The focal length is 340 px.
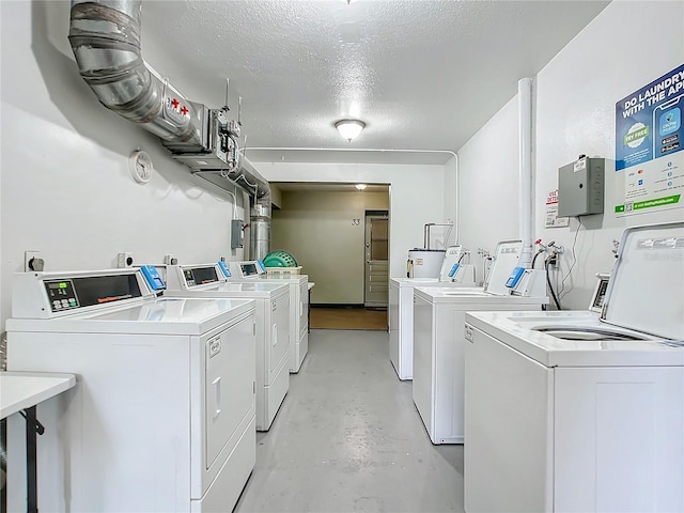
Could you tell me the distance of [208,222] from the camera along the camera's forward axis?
11.1 ft

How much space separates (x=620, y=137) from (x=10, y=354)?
9.25 feet

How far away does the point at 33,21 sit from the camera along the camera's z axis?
4.80 ft

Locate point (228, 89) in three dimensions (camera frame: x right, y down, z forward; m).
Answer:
(-0.92, -1.36, 2.77)

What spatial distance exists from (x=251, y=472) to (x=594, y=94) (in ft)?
9.36

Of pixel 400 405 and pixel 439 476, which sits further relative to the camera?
pixel 400 405

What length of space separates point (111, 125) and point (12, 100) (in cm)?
61

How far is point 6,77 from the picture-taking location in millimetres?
1343

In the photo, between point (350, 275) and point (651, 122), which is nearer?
point (651, 122)

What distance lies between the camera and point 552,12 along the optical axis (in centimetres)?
185

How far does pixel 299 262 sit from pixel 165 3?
602 centimetres

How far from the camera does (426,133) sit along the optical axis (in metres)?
3.75

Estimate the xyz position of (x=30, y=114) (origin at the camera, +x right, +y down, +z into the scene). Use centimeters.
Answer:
(-132, -60, 145)

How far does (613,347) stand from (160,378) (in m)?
1.43

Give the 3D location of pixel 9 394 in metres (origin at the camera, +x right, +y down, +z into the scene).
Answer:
(-1.00, 0.42, 1.02)

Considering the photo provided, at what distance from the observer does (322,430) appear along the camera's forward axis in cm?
238

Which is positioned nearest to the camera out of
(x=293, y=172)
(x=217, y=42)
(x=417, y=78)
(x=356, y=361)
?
(x=217, y=42)

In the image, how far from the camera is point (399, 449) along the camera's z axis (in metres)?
2.16

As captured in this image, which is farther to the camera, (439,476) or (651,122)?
(439,476)

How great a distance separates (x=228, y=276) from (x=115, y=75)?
198 cm

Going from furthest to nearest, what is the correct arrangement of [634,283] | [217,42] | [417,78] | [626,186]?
[417,78], [217,42], [626,186], [634,283]

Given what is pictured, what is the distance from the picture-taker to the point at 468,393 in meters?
1.52

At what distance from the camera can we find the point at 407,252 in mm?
4988
